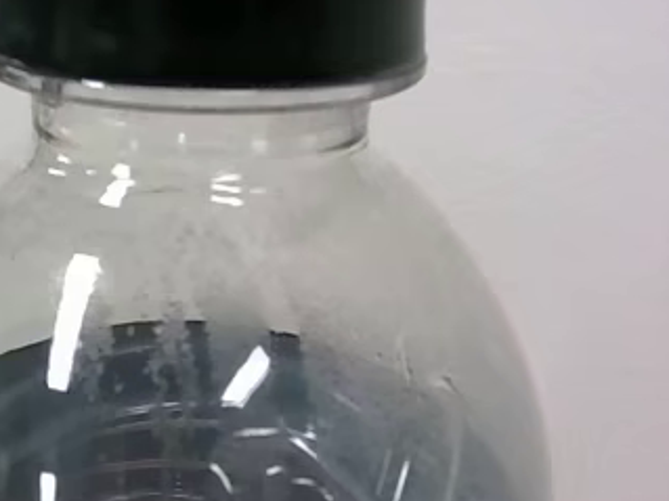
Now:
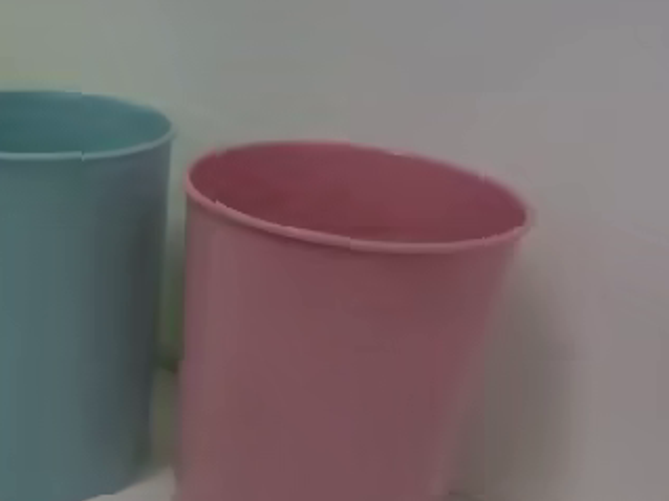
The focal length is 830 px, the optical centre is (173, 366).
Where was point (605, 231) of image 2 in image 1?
out of view
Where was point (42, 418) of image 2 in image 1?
out of view
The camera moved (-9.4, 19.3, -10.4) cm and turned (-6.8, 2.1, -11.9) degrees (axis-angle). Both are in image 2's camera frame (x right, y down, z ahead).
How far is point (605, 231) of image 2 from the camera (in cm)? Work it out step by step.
Match in image 1: out of view, so can't triangulate
Depth ≈ 42.1 cm
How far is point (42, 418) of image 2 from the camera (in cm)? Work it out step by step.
Match in image 1: out of view, so can't triangulate
Depth ≈ 48.1 cm
